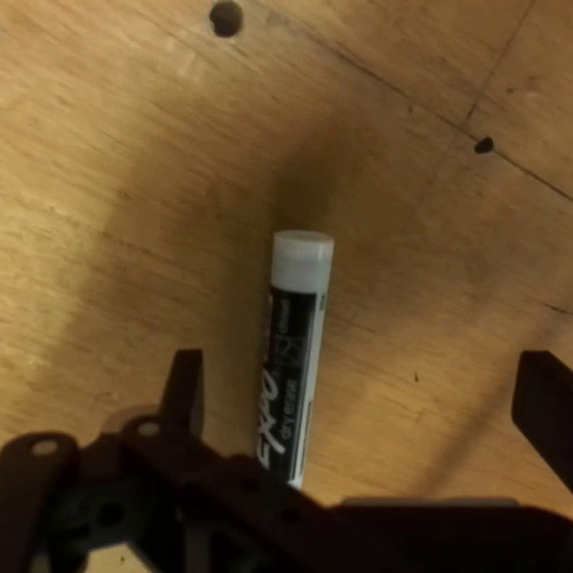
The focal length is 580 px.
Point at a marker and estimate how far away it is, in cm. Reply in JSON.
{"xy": [303, 247], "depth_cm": 16.5}
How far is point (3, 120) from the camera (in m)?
0.156
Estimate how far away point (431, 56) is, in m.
0.173
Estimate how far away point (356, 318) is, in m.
0.193
